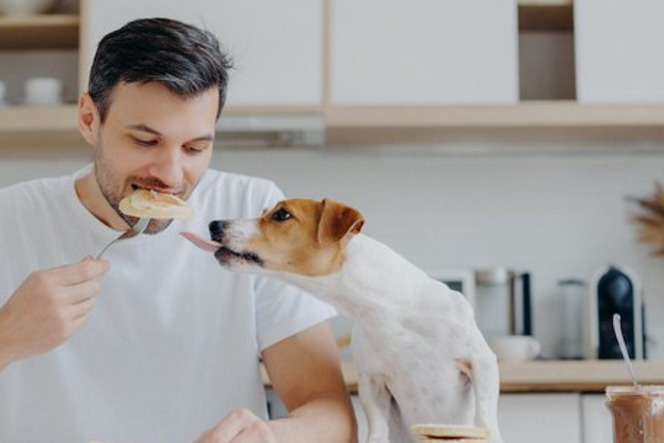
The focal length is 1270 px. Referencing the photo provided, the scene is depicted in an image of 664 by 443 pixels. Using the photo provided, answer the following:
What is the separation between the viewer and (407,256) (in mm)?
3794

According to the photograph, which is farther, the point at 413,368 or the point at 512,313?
the point at 512,313

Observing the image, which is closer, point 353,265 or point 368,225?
point 353,265

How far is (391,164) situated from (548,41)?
2.01 feet

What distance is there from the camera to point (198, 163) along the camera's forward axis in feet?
6.00

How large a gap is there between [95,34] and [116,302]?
177 cm

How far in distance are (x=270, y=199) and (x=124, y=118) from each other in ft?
1.01

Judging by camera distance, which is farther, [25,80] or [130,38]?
[25,80]

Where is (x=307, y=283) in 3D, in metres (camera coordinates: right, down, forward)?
(-0.03, 0.08, 1.70)

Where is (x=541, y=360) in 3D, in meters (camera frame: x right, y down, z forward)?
(0.56, 0.37, 3.42)

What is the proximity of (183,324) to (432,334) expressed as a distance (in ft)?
1.59

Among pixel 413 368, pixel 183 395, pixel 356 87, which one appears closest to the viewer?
pixel 413 368

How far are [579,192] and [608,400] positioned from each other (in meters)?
2.45

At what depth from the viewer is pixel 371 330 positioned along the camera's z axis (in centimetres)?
162

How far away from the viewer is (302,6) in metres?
3.54

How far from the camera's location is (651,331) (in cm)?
376

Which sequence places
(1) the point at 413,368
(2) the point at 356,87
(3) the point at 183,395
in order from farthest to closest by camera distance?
(2) the point at 356,87
(3) the point at 183,395
(1) the point at 413,368

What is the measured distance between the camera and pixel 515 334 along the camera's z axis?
365 cm

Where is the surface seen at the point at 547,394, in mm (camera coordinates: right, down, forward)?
(542, 436, 3217)

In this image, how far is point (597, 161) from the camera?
381cm

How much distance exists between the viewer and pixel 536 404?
3.21m

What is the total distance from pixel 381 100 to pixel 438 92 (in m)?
0.16

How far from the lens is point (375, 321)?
1.61 m
